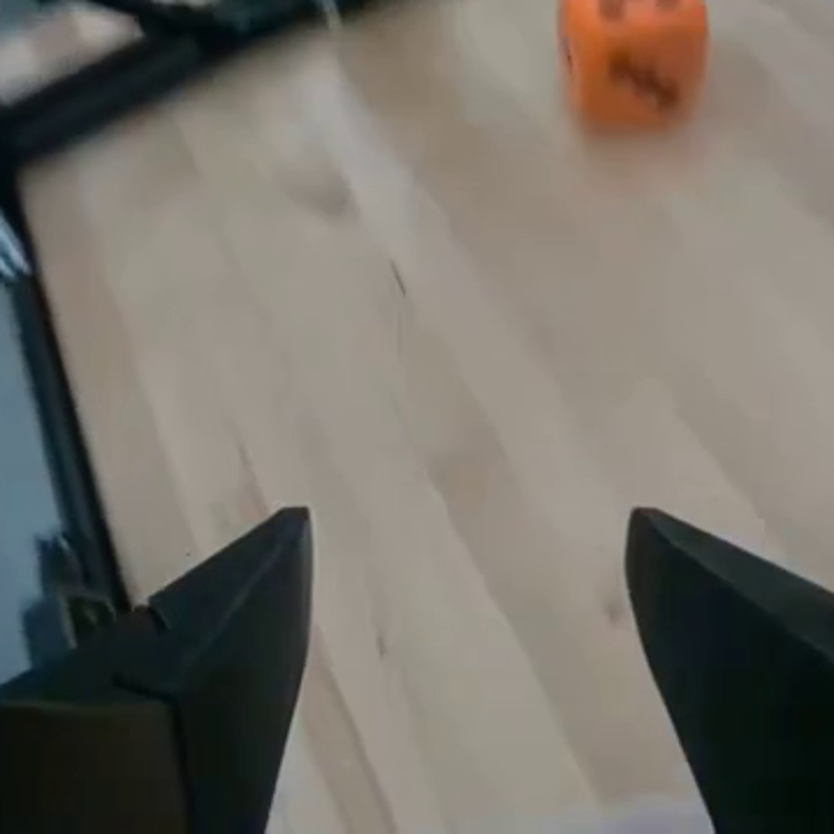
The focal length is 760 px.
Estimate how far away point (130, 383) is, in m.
0.511
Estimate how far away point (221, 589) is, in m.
0.079
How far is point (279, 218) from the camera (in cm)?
54.6
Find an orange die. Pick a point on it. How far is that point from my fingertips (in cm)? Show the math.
Where the fingertips would meet: at (483, 541), depth ≈ 10.9 cm
Orange die: at (631, 38), depth ≈ 45.4 cm
Ahead = object depth − fingertip depth = 45.4 − 10.9 = 34.5 cm
Right of the fingertips ≈ 12.3 cm
Down from the fingertips ≈ -24.6 cm
Straight-line distance = √(ahead² + right² + down²) = √(34.5² + 12.3² + (-24.6)²) = 44.1 cm
